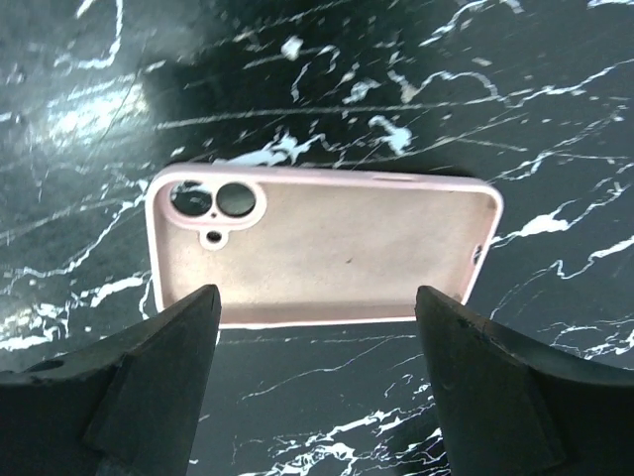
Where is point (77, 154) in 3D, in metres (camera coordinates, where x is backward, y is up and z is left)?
(-0.140, 0.032, 0.089)

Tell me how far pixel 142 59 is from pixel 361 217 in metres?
0.105

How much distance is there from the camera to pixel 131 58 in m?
0.129

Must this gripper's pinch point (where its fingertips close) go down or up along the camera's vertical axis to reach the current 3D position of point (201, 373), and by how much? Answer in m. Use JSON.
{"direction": "down", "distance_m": 0.023}

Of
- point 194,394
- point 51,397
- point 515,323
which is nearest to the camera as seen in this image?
point 51,397

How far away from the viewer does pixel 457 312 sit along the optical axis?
11.0 centimetres

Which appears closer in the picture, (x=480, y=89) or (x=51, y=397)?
(x=51, y=397)

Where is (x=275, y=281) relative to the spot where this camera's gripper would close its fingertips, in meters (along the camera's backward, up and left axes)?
(-0.036, 0.001, 0.020)

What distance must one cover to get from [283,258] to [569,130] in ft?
0.472

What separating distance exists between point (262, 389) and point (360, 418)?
0.246 feet

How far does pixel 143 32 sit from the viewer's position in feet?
0.413

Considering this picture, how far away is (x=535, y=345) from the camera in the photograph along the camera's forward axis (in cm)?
8.9

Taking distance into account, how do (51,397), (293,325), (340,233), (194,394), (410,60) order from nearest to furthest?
(51,397), (194,394), (410,60), (340,233), (293,325)

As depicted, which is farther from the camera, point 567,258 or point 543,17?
point 567,258

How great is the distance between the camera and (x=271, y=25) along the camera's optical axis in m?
0.132

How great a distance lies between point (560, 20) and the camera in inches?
5.95

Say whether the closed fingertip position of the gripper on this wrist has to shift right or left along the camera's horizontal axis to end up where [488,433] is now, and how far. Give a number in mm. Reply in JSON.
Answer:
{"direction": "right", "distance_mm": 39}

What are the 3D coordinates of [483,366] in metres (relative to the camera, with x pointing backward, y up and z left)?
(-0.087, -0.028, -0.037)

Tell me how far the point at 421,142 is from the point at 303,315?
0.101 m

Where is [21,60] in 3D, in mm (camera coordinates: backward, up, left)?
(-123, 58, 96)

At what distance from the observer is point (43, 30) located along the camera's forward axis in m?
0.121

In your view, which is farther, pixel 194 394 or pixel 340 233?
pixel 340 233

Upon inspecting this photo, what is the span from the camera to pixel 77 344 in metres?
0.181

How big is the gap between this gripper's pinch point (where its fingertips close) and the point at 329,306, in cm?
5.3

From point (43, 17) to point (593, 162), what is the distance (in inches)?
9.17

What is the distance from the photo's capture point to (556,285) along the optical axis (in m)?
0.228
